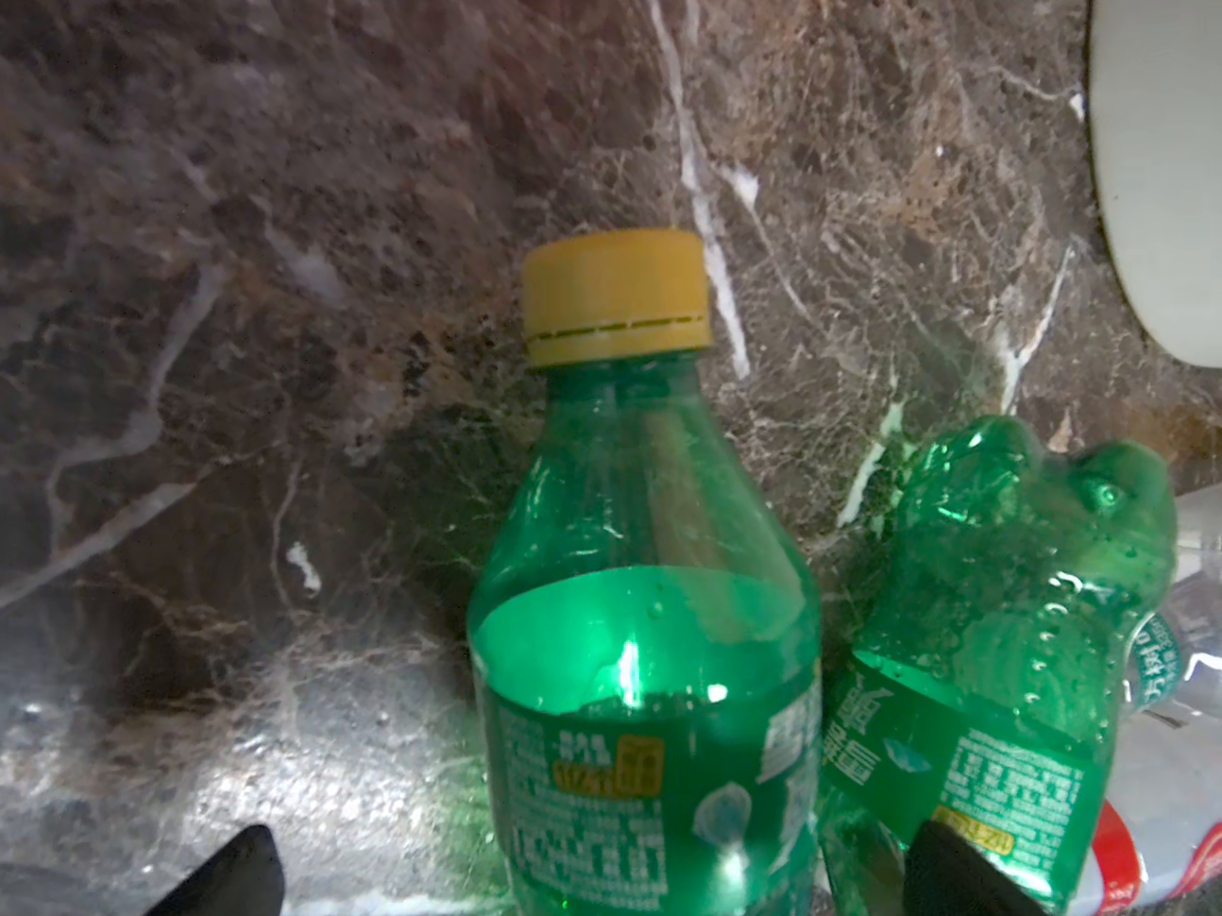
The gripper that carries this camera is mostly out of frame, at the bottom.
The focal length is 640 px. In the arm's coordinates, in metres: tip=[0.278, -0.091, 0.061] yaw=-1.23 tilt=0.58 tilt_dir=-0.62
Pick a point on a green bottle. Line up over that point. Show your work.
Green bottle: at (641, 682)
Where the gripper would land: (582, 862)
Error right in the picture ≈ 0.006 m
Error up in the picture ≈ 0.026 m
Picture right, in the arm's axes = (cos(yaw), sin(yaw)) = (cos(-1.23), sin(-1.23)) = (0.334, -0.942)
Picture up, in the arm's axes = (-sin(yaw), cos(yaw)) = (0.942, 0.334)
Move = error right × picture right + error up × picture up = 0.006 × (0.334, -0.942) + 0.026 × (0.942, 0.334) = (0.026, 0.003) m
Target = tip + move = (0.278, -0.091) + (0.026, 0.003) = (0.304, -0.088) m
Distance to move = √(0.026² + 0.003²) = 0.026 m
Lined up to begin with (within 0.02 m)? 0.026 ≥ 0.02, so no
